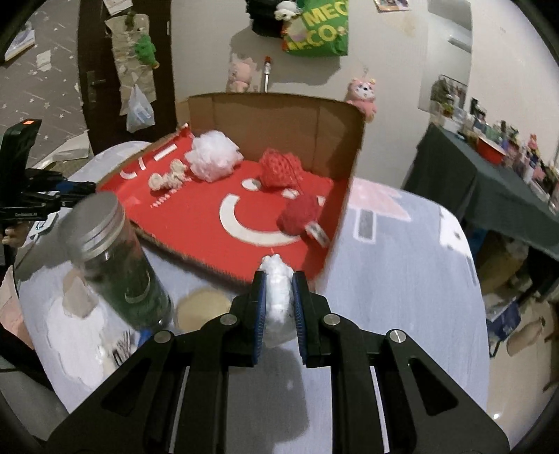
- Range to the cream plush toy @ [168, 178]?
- 31.8 centimeters
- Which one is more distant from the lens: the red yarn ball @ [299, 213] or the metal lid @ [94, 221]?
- the red yarn ball
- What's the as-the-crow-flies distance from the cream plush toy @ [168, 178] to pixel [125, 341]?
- 25.9 centimeters
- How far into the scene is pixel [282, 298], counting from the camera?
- 10.9 centimeters
